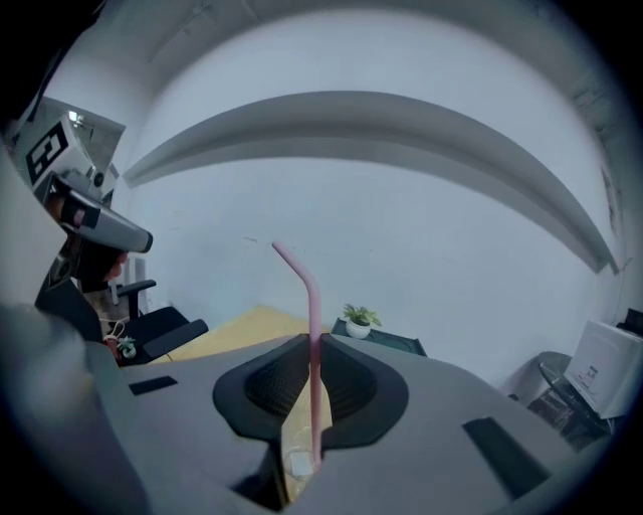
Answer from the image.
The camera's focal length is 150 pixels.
Q1. Pick the farther one: pixel (399, 177) or pixel (233, 299).
A1. pixel (233, 299)

Q2. Pick the farther one: pixel (288, 176) or pixel (452, 249).
A2. pixel (288, 176)

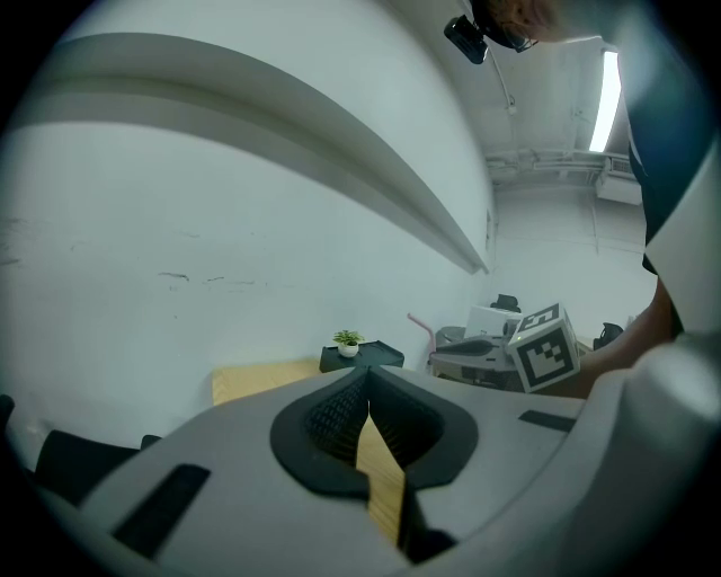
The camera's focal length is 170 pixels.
Q3. Pick the farther one: pixel (451, 311) or pixel (300, 369).
A3. pixel (451, 311)

Q4. Pick the farther one: pixel (474, 281) or pixel (356, 228).
A4. pixel (474, 281)

